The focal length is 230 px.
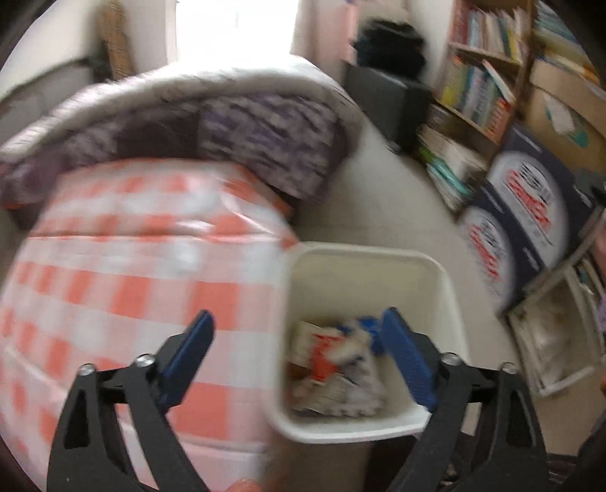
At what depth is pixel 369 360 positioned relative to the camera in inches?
14.93

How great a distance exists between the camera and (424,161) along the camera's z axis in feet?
3.185

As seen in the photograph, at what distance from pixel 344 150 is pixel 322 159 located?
0.098 m

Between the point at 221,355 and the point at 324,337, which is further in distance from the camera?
the point at 324,337

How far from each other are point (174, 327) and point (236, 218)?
17.3cm

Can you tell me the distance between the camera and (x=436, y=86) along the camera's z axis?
742 millimetres

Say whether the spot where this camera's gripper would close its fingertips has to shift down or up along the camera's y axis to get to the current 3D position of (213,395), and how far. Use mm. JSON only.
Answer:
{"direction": "down", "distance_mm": 99}

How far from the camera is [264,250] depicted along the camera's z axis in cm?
28.5

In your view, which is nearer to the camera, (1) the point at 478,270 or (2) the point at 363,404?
(2) the point at 363,404

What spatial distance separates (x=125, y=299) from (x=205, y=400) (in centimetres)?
16.0

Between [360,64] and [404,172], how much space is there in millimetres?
1015

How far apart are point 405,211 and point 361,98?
1.146 meters

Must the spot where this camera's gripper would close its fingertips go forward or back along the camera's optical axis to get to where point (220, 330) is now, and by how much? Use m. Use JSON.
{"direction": "forward", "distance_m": 0.088}

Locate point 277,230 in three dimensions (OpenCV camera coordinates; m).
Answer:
(-0.029, -0.029, 0.326)

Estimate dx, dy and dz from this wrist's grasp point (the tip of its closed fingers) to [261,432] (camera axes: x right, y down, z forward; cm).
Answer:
(-3.3, 12.7, 3.0)

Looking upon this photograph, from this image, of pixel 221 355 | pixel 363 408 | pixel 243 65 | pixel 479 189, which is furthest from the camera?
pixel 479 189

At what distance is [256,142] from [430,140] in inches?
34.33

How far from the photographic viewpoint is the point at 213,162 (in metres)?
0.442

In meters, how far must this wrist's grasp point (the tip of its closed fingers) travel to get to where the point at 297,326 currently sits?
0.301

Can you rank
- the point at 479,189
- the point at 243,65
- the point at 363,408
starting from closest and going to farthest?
the point at 363,408 < the point at 243,65 < the point at 479,189

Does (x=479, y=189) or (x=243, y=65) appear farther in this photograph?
(x=479, y=189)

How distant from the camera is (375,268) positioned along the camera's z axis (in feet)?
1.002

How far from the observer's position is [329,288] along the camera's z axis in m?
0.336

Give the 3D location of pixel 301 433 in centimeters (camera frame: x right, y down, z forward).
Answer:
(0.3, 15.9, 15.9)

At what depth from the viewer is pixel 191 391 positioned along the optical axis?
175mm

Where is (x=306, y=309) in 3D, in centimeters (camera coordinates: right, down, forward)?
(1.3, 9.9, 38.7)

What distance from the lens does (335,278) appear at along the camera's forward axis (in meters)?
0.321
